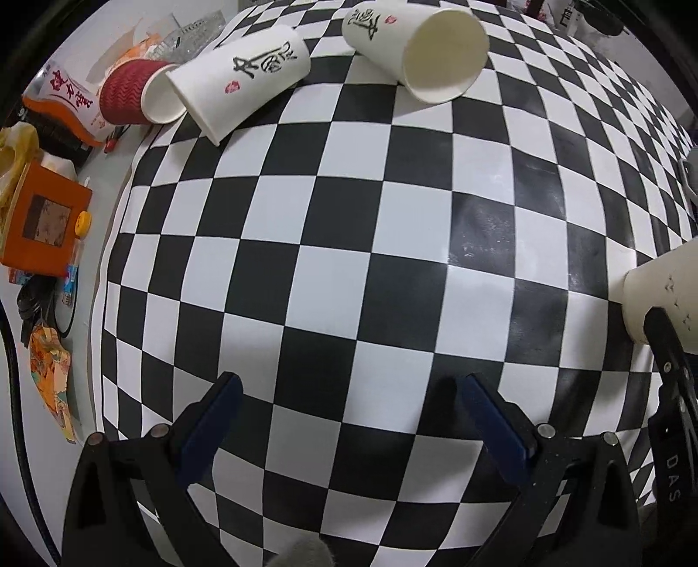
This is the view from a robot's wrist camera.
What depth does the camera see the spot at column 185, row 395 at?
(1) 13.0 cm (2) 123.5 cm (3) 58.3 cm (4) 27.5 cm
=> (1) 13.0 cm
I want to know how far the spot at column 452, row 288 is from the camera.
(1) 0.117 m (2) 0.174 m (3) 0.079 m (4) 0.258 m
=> (1) 0.117 m
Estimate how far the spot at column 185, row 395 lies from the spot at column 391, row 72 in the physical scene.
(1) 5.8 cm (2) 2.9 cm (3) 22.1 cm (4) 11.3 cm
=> (3) 22.1 cm
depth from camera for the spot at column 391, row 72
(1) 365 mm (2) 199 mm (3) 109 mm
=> (3) 109 mm
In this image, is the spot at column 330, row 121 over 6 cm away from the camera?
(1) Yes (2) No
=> (1) Yes
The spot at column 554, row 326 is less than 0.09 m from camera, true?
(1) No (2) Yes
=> (1) No
